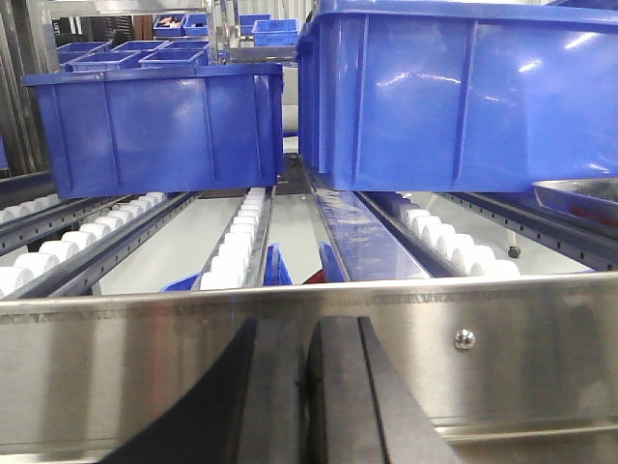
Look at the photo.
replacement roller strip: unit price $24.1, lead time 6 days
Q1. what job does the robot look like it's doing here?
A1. It seems to be approaching a roller rack, probably to handle the plastic containers on it.

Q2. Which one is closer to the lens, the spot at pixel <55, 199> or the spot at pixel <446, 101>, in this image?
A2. The spot at pixel <446, 101>

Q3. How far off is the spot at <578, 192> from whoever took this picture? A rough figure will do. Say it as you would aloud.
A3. Four hundred forty millimetres

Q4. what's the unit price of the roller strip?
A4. The roller strip's unit price is $24.1.

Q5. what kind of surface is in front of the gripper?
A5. metal rack with white roller tracks

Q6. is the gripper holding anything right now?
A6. nothing visible

